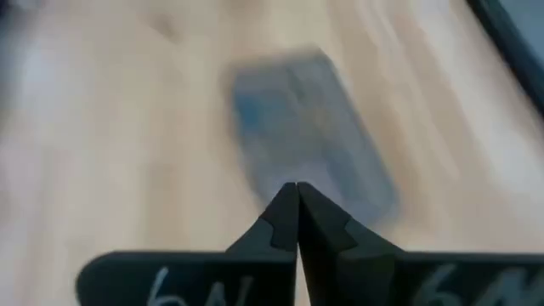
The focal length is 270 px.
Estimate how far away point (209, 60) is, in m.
0.378
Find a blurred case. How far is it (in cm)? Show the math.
Position in the image: (307, 127)
Edge pixels: (248, 177), (359, 121)
Apparent span = √((359 - 248)² + (177 - 121)²) = 124 px
Physical span ≈ 15.7 cm
Depth = focal length · physical span / apparent span = 270 · 15.7 / 124 = 34.2 cm
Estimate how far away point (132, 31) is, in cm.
39.0
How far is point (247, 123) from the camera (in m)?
0.339
